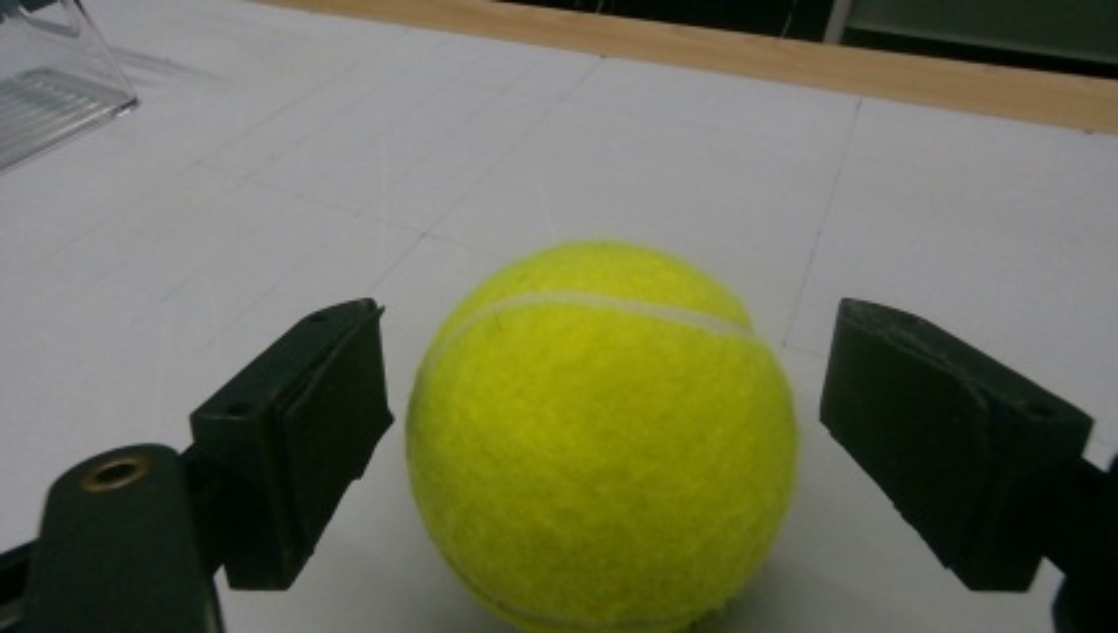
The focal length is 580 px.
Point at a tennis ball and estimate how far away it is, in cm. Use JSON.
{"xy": [602, 425], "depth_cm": 7.2}
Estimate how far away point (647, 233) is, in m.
0.19
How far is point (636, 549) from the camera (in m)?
0.07
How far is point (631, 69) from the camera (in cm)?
27.6
